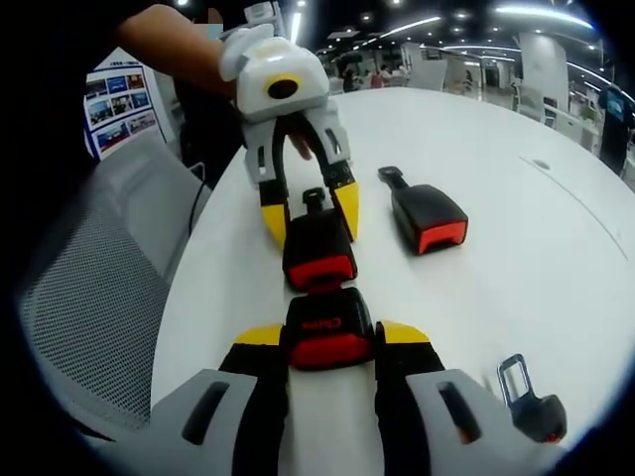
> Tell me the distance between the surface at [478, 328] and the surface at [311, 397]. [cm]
11
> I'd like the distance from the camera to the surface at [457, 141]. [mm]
305
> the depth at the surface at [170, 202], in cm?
28
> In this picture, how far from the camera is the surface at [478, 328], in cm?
10
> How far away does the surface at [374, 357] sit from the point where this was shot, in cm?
10
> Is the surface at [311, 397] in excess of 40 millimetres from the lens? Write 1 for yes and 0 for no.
1
